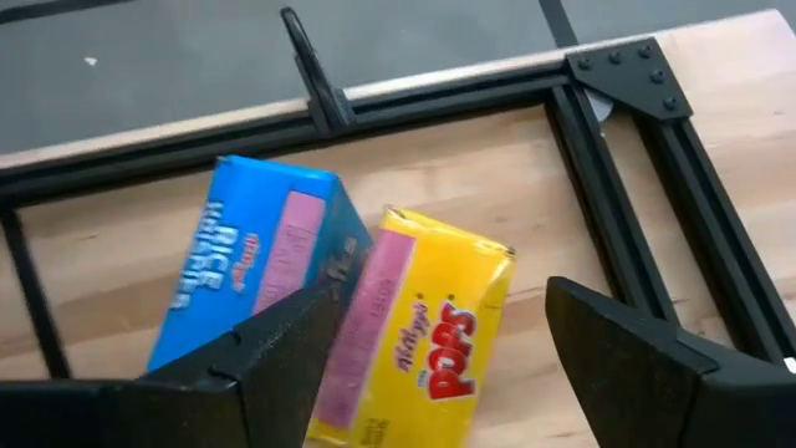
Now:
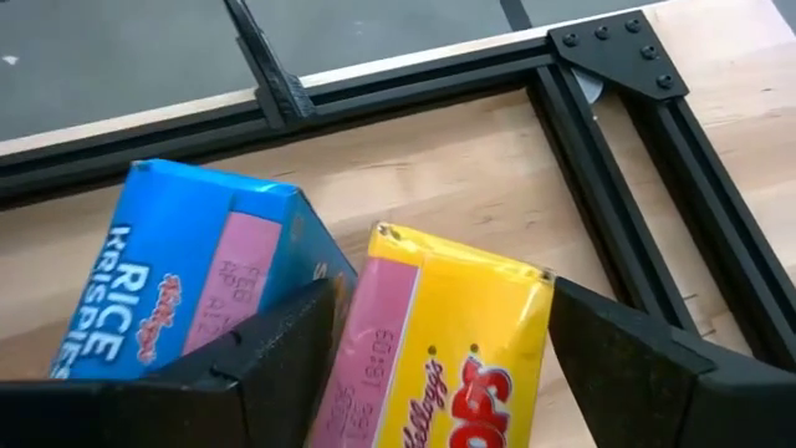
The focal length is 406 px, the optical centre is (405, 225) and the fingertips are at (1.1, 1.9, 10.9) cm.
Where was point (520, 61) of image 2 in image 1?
[537, 81]
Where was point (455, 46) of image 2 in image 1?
[480, 66]
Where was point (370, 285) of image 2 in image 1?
[381, 249]
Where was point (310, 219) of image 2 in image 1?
[345, 201]
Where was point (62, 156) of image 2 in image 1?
[160, 148]
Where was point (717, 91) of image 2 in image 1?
[727, 112]
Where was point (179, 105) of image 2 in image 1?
[246, 110]
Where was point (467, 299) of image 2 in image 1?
[450, 263]
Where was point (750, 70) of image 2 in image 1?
[761, 93]
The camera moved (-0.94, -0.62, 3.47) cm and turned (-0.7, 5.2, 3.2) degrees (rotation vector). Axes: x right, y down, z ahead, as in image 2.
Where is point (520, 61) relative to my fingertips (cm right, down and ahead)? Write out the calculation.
Match in image 1: (537, 81)
Lens distortion: small
With the camera's turn undone = (537, 81) rotated by (0.7, -5.2, -3.2) degrees = (490, 73)
Parallax in x = 490 - 520 = -30 px
Pixels from centre = 490 - 405 = 85 px
Depth = (focal length × move right - pixels from centre × move ahead) / parallax = (406 × (-0.94) - 85 × 3.47) / (-30) = (-381.64 - 294.95) / (-30) = -676.59 / (-30) = 22.6 cm
Right of the camera = (x - centre x) × depth / focal length = (520 - 405) × 22.6 / 406 = 6.4 cm
Down from the camera = (y - centre y) × depth / focal length = (61 - 225) × 22.6 / 406 = -9.1 cm
Offset = (right, down, depth) - fingertips = (6.4, -9.1, 22.6) - (1.1, 1.9, 10.9) = (5.3, -11.0, 11.7) cm
Is that point where the fingertips would close? no
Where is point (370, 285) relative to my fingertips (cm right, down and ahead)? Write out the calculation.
Match in image 1: (381, 249)
Lens distortion: small
With the camera's turn undone = (381, 249) rotated by (0.7, -5.2, -3.2) degrees = (345, 247)
Parallax in y = 247 - 285 = -38 px
Pixels from centre = 247 - 225 = 22 px
Depth = (focal length × move down - pixels from centre × move ahead) / parallax = (406 × (-0.62) - 22 × 3.47) / (-38) = (-251.72 - 76.34) / (-38) = -328.06 / (-38) = 8.6 cm
Right of the camera = (x - centre x) × depth / focal length = (370 - 405) × 8.6 / 406 = -0.7 cm
Down from the camera = (y - centre y) × depth / focal length = (285 - 225) × 8.6 / 406 = 1.3 cm
Offset = (right, down, depth) - fingertips = (-0.7, 1.3, 8.6) - (1.1, 1.9, 10.9) = (-1.8, -0.6, -2.3) cm
Is that point where the fingertips would close? maybe
